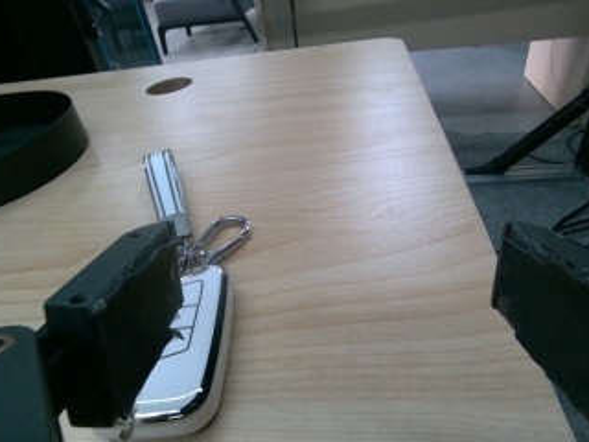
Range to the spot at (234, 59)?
approximately 46.8 cm

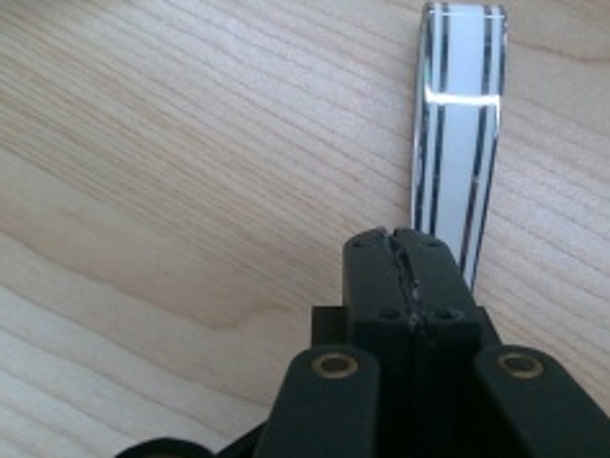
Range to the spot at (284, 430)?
approximately 6.0 cm

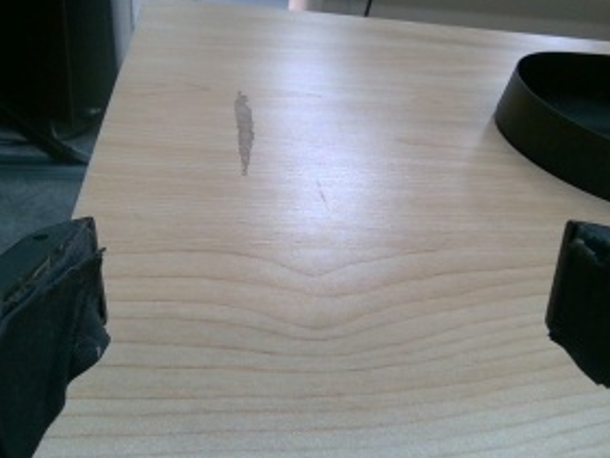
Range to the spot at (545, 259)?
approximately 20.8 cm

